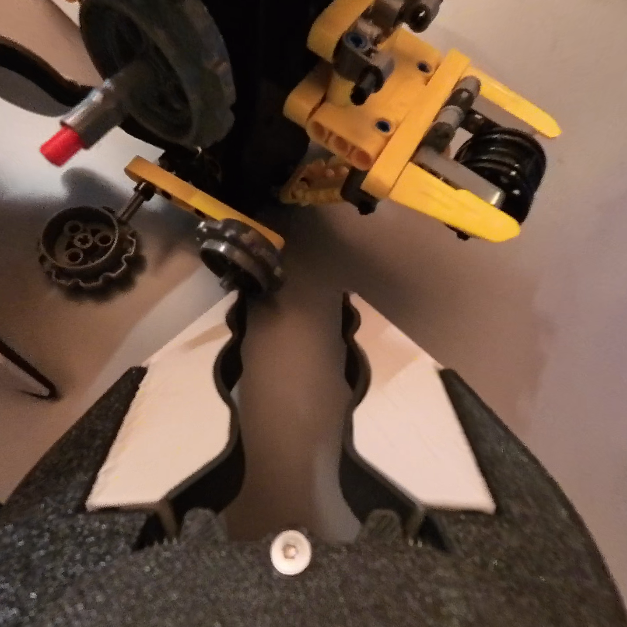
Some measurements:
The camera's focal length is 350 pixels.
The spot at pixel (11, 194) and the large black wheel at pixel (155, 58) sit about 13.0 cm from each other.
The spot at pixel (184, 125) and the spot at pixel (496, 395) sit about 15.9 cm from each other.
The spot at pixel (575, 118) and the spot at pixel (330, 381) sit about 23.1 cm from each other.
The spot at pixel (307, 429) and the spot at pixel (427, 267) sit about 9.9 cm from each other.
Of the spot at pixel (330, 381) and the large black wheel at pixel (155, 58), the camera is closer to the large black wheel at pixel (155, 58).
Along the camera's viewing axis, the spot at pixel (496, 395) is 16.1 cm out.
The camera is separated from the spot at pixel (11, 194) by 16.0 cm.
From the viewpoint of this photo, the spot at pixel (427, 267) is 18.0 cm away.
